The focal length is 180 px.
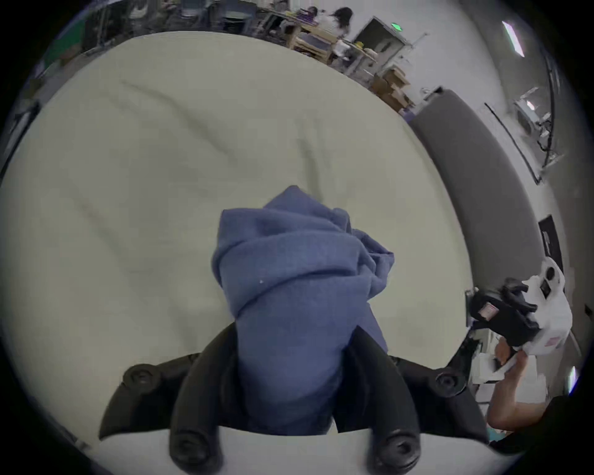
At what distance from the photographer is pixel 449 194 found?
30.97 inches

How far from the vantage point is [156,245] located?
0.14 metres

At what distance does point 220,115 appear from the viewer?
0.22 m

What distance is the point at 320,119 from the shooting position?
1.117 feet

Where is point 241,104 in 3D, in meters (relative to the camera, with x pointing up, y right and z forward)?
(0.241, -0.100, 0.249)

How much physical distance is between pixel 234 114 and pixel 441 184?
1.06 metres

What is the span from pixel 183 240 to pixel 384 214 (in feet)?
1.09

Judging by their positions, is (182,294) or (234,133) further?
(234,133)

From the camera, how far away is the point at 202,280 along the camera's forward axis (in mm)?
148

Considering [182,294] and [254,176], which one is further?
[254,176]

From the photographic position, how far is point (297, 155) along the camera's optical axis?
260mm

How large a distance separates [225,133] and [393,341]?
412 mm

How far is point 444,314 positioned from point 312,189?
1.576 ft

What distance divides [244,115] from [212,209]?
7.46 inches

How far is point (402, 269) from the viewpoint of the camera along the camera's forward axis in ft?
0.96

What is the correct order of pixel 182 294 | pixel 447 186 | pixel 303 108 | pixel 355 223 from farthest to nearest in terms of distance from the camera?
pixel 447 186, pixel 303 108, pixel 355 223, pixel 182 294

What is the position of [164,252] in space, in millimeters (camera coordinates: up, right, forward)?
(-13, -128, 138)

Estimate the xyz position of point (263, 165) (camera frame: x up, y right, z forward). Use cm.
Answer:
(10.0, -4.6, 22.4)

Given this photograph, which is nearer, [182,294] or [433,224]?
[182,294]

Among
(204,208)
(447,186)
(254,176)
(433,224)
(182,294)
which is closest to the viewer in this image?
(182,294)

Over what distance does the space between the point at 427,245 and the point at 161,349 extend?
548 mm

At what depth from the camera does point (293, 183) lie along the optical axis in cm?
23.5

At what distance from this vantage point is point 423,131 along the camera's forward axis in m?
0.91
